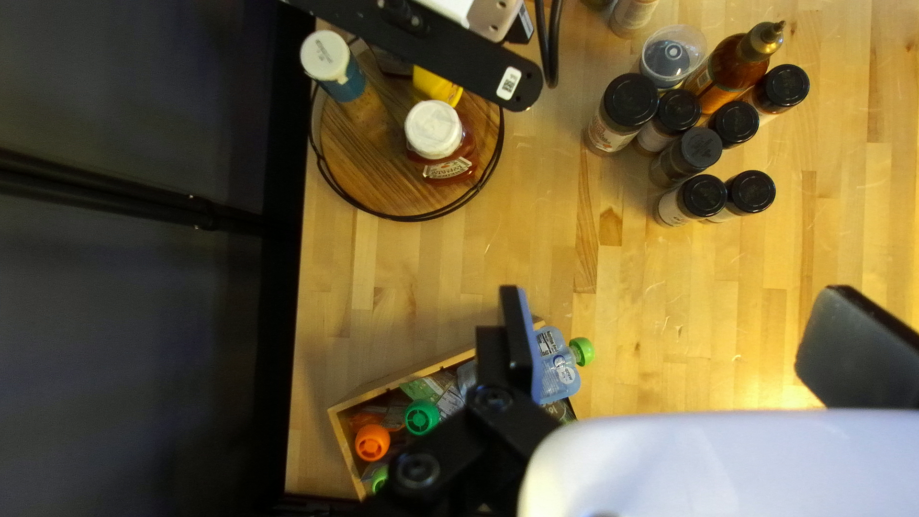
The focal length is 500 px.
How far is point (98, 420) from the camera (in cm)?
54.3
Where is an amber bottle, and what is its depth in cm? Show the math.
Location: (735, 67)
Edge pixels: (722, 40), (755, 83)
Apparent size = sqrt((755 - 722)^2 + (83 - 40)^2) = 54 px
Physical size: about 5.5 cm
Depth = focal length * physical size / apparent size = 500 * 5.5 / 54 = 50.9 cm
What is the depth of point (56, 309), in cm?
49.3
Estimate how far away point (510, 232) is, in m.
0.64
